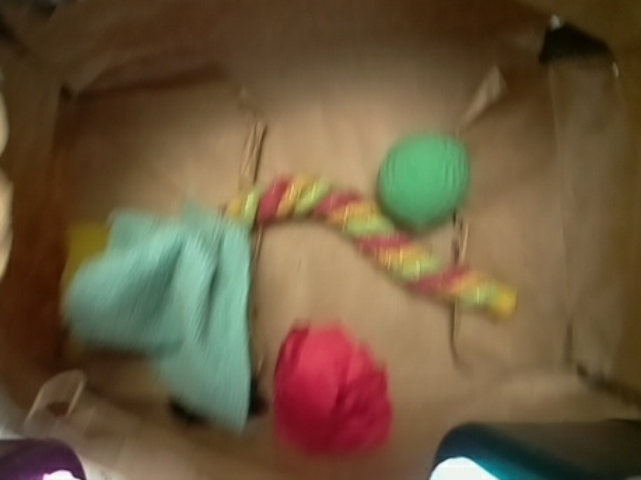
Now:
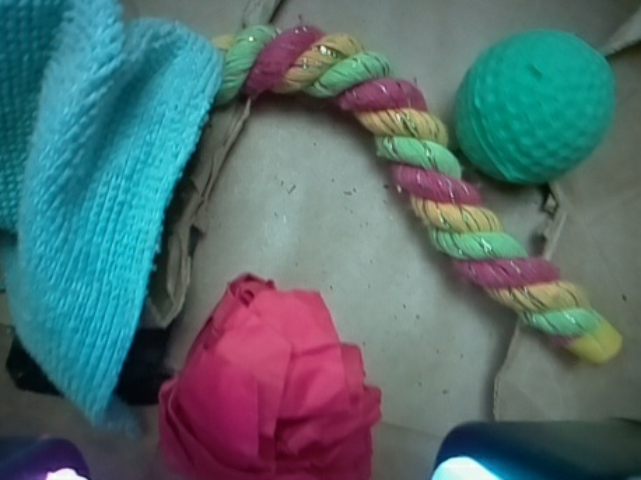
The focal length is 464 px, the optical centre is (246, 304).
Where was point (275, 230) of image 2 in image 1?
[297, 292]
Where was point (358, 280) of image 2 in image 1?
[356, 305]
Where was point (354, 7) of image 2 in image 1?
[300, 141]
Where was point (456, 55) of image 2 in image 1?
[372, 146]
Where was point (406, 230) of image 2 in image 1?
[373, 269]
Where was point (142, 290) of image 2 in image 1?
[248, 363]
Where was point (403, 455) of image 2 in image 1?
[416, 397]
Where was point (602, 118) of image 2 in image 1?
[461, 183]
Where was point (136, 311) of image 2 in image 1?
[249, 374]
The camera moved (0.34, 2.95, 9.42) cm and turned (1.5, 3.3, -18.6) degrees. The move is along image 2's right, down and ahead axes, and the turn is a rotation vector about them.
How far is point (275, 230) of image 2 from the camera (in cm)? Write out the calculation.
Match in image 1: (297, 292)
Lens distortion: small
With the camera's turn undone = (297, 292) rotated by (-1.5, -3.3, 18.6) degrees = (270, 316)
Parallax in y = 316 − 230 = 86 px
Pixels from centre = 316 − 304 = 12 px
Depth = (focal length × move down − pixels from centre × move ahead) / parallax = (464 × 2.95 − 12 × 9.42) / 86 = (1368.8 − 113.04) / 86 = 1255.76 / 86 = 14.6 cm
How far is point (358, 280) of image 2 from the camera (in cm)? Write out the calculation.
Match in image 1: (356, 305)
Lens distortion: small
With the camera's turn undone = (356, 305) rotated by (-1.5, -3.3, 18.6) degrees = (321, 347)
Parallax in y = 347 − 280 = 67 px
Pixels from centre = 347 − 304 = 43 px
Depth = (focal length × move down − pixels from centre × move ahead) / parallax = (464 × 2.95 − 43 × 9.42) / 67 = (1368.8 − 405.06) / 67 = 963.74 / 67 = 14.4 cm
